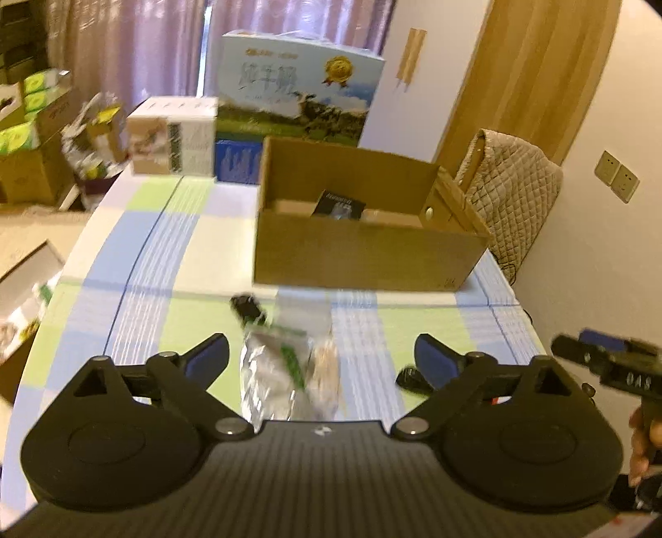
Distance between the open cardboard box at pixel (364, 253) and the white carton at pixel (174, 139) please
Give it in centimeters. Round it.
Answer: Straight line: 42 centimeters.
Tell me the distance between the camera and the checked tablecloth at pixel (141, 265). Give it in centimeters. Round it.
Answer: Maybe 40 centimeters.
Compute the depth of the open cardboard box at pixel (364, 253) in camera coordinates. Give it in centimeters. Round it.
Answer: The camera is 39 centimeters from the open cardboard box at pixel (364, 253).
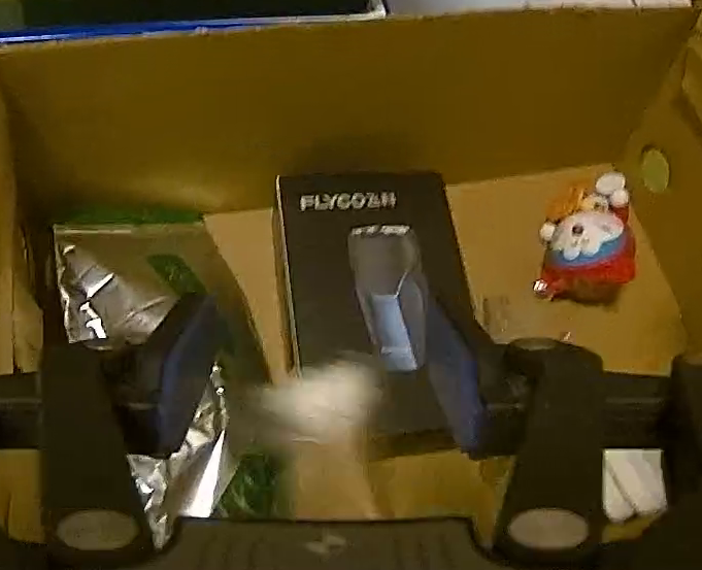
Distance between the box at pixel (326, 100) and the spot at pixel (650, 104) please
Give it in centimeters. Round it.
Answer: Straight line: 19 centimeters.
Tell me the distance between the camera and the box at pixel (326, 100). Give it in centimeters. Round it.
Answer: Maybe 32 centimeters.
Compute the depth of the spot at pixel (650, 104) in camera coordinates. Give it in centimeters. Round it.
Answer: The camera is 39 centimeters from the spot at pixel (650, 104).
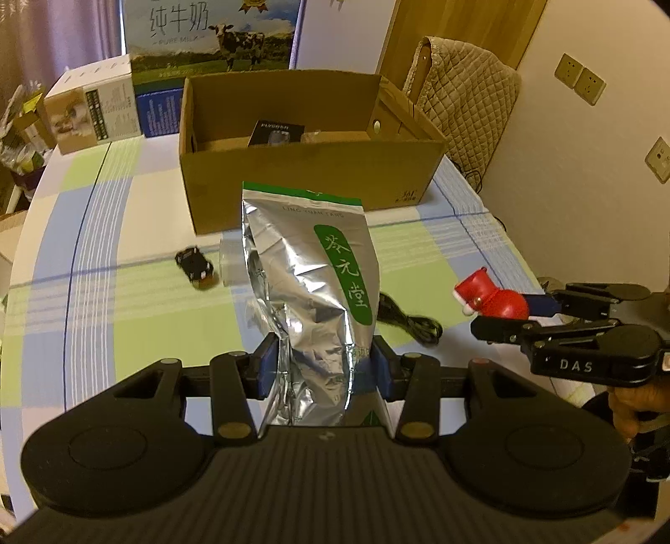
Distance between the bench at pixel (126, 327) and the foil bag at pixel (310, 289) please
Give it in centimeters. Round it.
Answer: Straight line: 27 centimeters.
Tell me the distance between the camera and the spot at pixel (418, 169). Give it in centimeters. Round it.
Answer: Maybe 40 centimeters.
Compute the depth of the bench at pixel (126, 327) in camera coordinates. Give it in centimeters. Round it.
Answer: The camera is 29 centimeters from the bench at pixel (126, 327).
